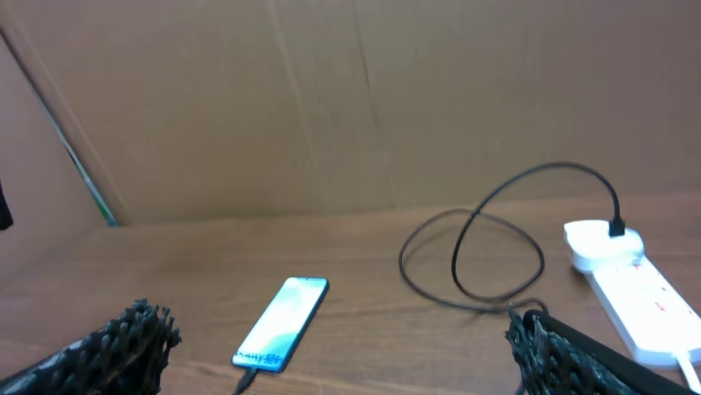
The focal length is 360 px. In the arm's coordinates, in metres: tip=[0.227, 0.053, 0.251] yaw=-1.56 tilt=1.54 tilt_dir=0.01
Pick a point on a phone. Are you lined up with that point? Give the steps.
Phone: pixel (283, 322)
Going straight down, the gripper lands: below the image
Offset right in the image: about -0.150 m
Offset up in the image: about 0.281 m
Image right, in the arm's axes = (cos(yaw), sin(yaw)) = (cos(-1.56), sin(-1.56)) = (0.011, -1.000)
Image up, in the arm's axes = (-sin(yaw), cos(yaw)) = (1.000, 0.011)
Move = offset right * image right + offset up * image up = -0.150 * (0.011, -1.000) + 0.281 * (1.000, 0.011) = (0.279, 0.153) m
Goal = tip + move = (0.227, 0.053) + (0.279, 0.153) = (0.506, 0.206) m
Length of the move = sqrt(0.279^2 + 0.153^2) = 0.318 m
Lined up (within 0.02 m)? 0.318 >= 0.02, so no
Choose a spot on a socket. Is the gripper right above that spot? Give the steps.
Socket: pixel (624, 286)
Going straight down, the gripper lands: below the image
Offset right in the image: about 0.243 m
Offset up in the image: about 0.221 m
Image right, in the arm's axes = (cos(yaw), sin(yaw)) = (cos(-1.56), sin(-1.56)) = (0.011, -1.000)
Image up, in the arm's axes = (-sin(yaw), cos(yaw)) = (1.000, 0.011)
Move = offset right * image right + offset up * image up = 0.243 * (0.011, -1.000) + 0.221 * (1.000, 0.011) = (0.224, -0.241) m
Goal = tip + move = (0.227, 0.053) + (0.224, -0.241) = (0.451, -0.188) m
Length of the move = sqrt(0.224^2 + (-0.241)^2) = 0.329 m
Lined up (within 0.02 m)? 0.329 >= 0.02, so no
